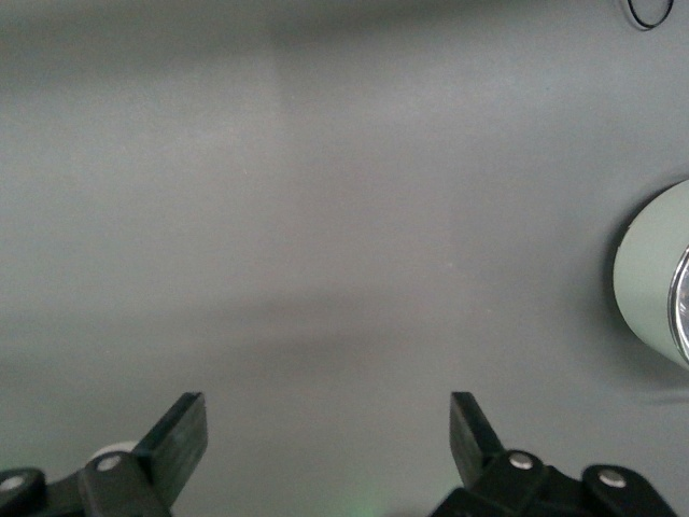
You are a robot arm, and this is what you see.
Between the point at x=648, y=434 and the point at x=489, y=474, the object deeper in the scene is the point at x=648, y=434.
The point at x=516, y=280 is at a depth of 569 millimetres.
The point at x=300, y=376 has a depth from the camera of 631 millimetres.
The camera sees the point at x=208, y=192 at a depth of 583 millimetres.
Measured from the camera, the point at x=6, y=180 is 607 millimetres away.
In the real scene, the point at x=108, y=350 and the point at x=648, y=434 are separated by 823 millimetres, point to point.
